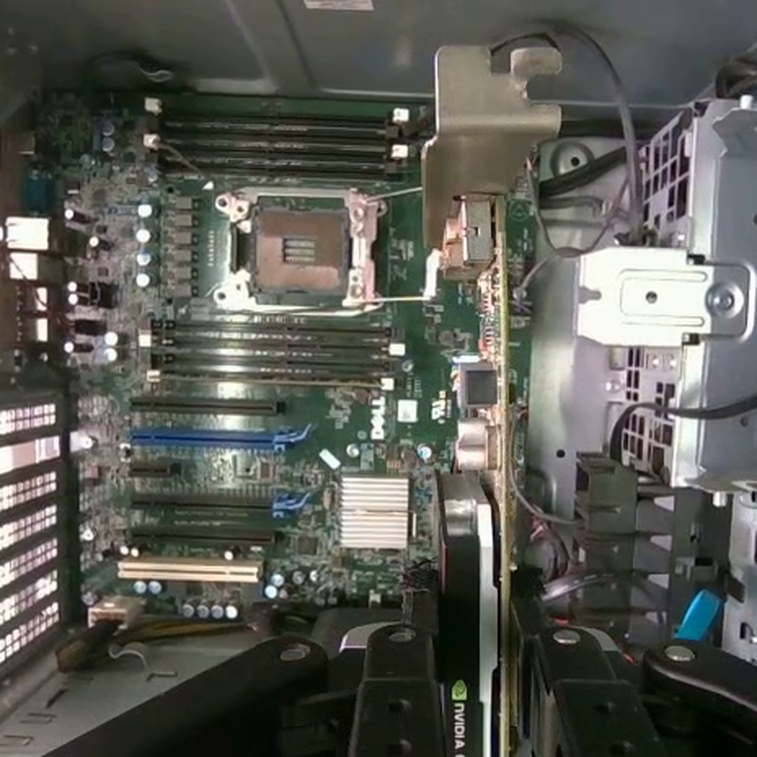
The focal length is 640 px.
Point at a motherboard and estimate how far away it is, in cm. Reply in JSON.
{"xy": [281, 363], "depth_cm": 39.3}
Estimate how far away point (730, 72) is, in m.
0.323
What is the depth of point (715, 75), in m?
0.341
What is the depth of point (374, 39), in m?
0.314
